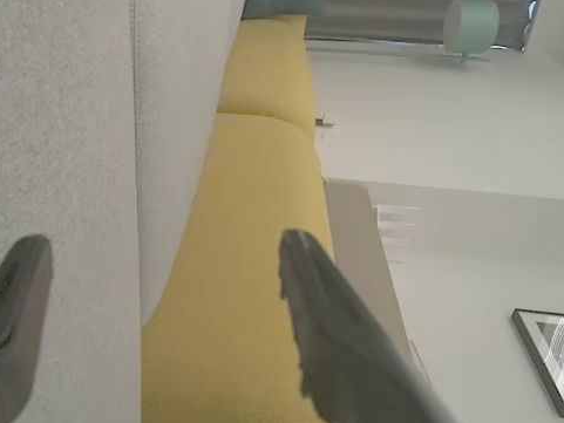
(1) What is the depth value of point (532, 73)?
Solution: Approximately 3.61 m
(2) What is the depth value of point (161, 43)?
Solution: Approximately 0.64 m
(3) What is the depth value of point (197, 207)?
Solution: Approximately 1.24 m
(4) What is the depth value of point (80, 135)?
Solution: Approximately 0.27 m
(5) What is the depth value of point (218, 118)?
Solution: Approximately 1.71 m
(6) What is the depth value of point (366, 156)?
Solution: Approximately 2.36 m
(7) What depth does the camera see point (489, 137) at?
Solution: Approximately 2.67 m
